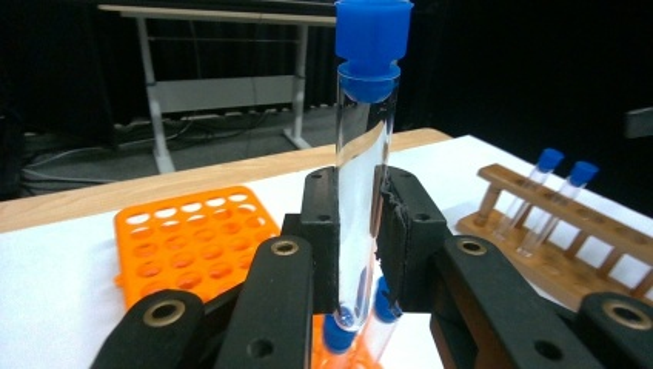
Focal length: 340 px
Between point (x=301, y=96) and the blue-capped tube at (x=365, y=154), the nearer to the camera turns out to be the blue-capped tube at (x=365, y=154).
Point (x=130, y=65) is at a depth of 1.842 m.
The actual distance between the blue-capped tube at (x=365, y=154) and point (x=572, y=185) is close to 0.318 m.
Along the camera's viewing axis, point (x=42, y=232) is 0.327 m out.
